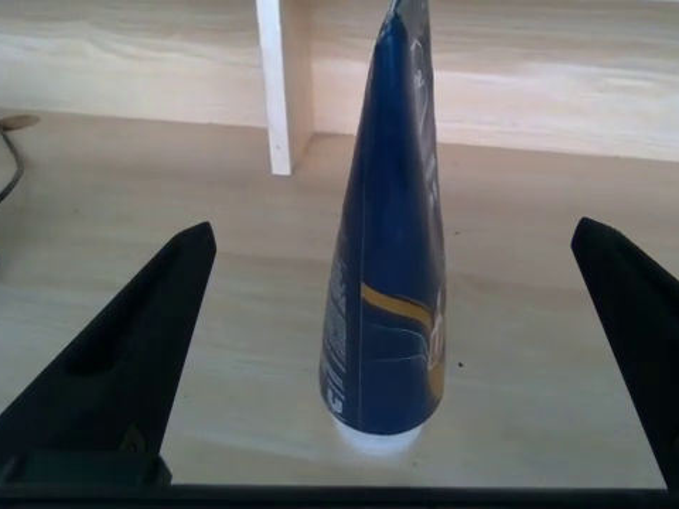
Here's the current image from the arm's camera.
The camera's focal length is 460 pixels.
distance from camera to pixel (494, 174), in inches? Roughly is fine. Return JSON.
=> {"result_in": 17}
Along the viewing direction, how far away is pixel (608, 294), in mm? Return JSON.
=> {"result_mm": 103}
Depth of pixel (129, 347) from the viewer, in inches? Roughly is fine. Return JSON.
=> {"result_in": 3}
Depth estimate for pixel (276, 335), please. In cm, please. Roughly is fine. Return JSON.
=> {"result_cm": 28}
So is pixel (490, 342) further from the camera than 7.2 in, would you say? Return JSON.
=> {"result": true}
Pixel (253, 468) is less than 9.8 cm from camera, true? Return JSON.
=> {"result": false}
